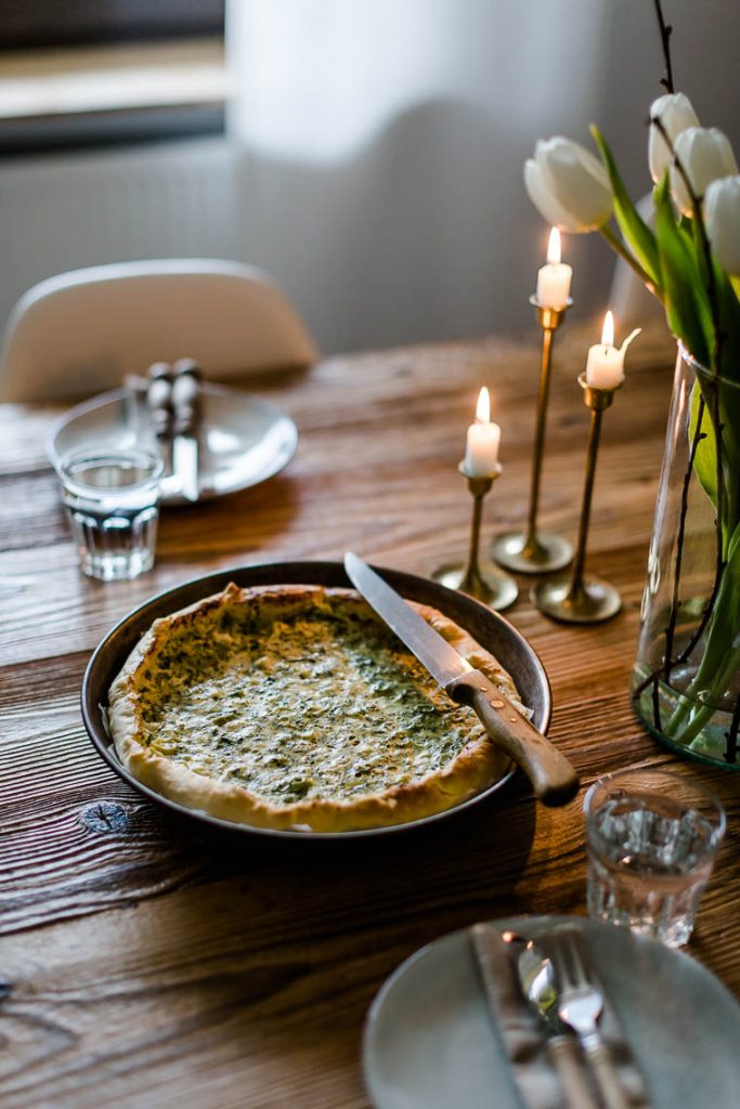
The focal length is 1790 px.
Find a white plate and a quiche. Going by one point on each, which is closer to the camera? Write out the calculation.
White plate: pixel (224, 436), depth ≈ 151.0 cm
Quiche: pixel (297, 714), depth ≈ 111.5 cm
Depths: 111.5 < 151.0
Closer to the camera: quiche
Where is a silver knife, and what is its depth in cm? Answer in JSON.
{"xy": [470, 689], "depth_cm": 109.0}
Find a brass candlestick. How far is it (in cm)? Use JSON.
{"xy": [534, 540], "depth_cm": 137.1}
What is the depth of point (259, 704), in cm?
112.3
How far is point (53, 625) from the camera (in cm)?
126.1
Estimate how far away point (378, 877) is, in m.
1.046
